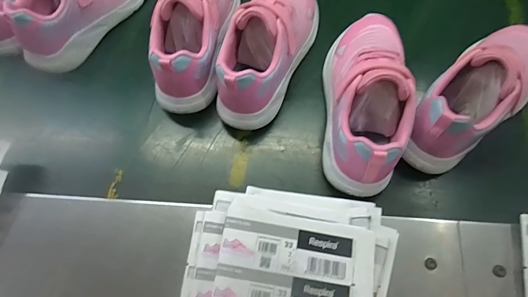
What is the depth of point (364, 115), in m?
0.37
